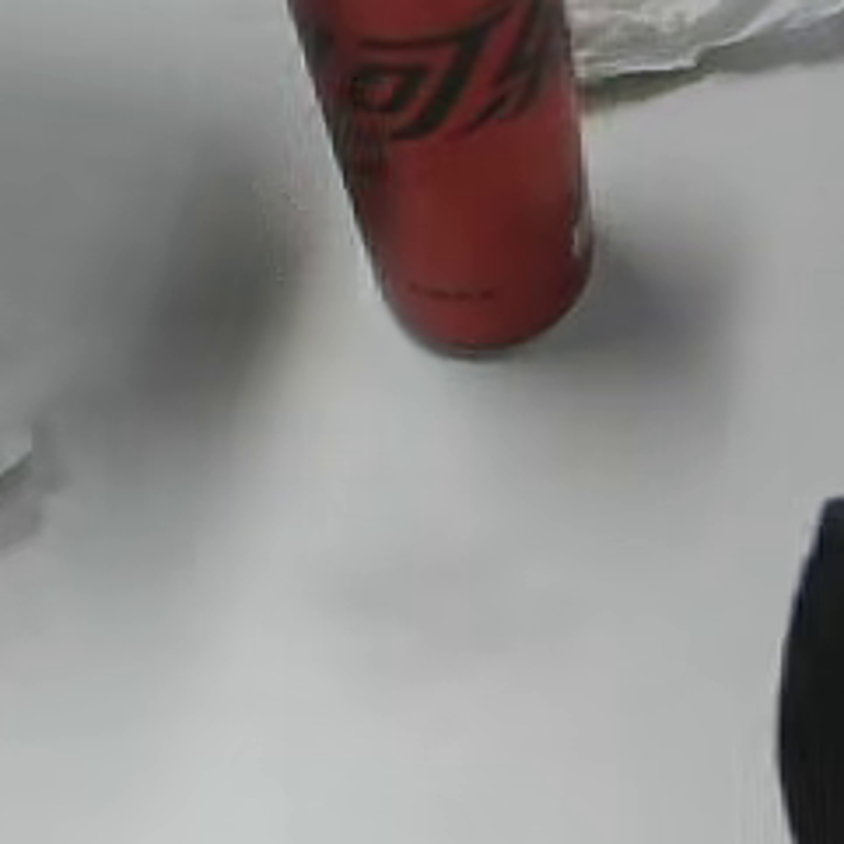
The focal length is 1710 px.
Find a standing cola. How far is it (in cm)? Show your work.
Position in the image: (429, 43)
Opposite edges: (306, 62), (570, 31)
Size in pixels = √((570 − 306)² + (62 − 31)²) = 266 px
Actual size ≈ 5.3 cm
Distance = focal length × actual size ÷ size in pixels = 1710 × 5.3 ÷ 266 = 34.1 cm
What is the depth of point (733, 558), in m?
0.376
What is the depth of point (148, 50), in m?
0.484
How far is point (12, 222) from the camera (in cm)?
45.9
